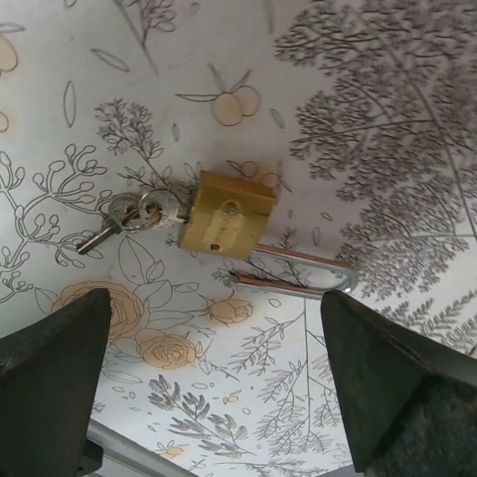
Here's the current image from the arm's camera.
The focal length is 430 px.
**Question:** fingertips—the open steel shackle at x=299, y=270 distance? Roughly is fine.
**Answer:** 5 cm

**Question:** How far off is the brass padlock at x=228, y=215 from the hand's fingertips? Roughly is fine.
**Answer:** 3 cm

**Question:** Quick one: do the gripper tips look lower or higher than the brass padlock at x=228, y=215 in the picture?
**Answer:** lower

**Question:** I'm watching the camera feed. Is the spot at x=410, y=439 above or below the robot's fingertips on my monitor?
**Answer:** below

